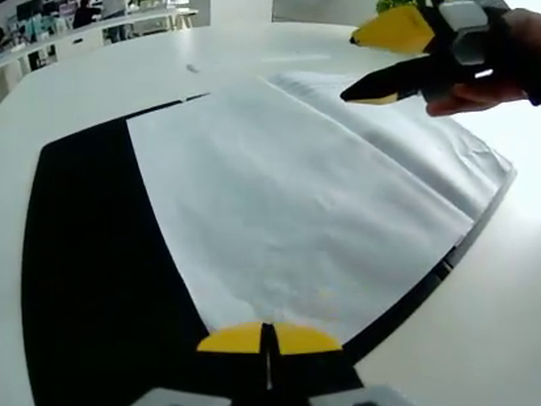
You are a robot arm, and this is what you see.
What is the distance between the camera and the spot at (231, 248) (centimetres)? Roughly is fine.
That's 16 centimetres.

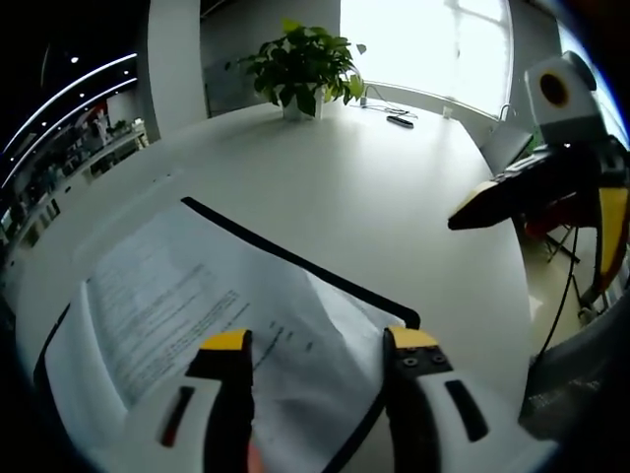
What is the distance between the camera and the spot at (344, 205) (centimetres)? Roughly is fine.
That's 24 centimetres.

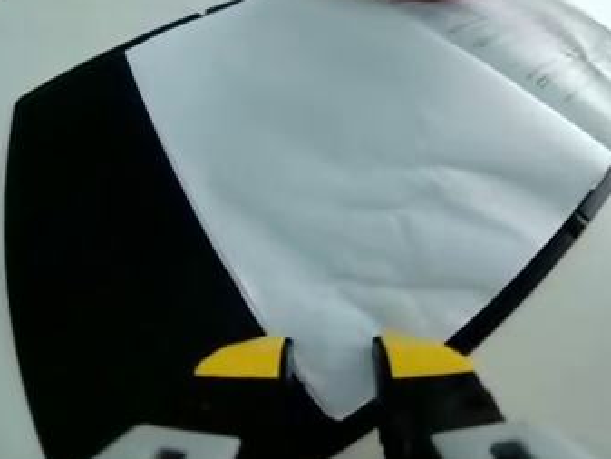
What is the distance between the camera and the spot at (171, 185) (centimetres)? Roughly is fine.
That's 18 centimetres.

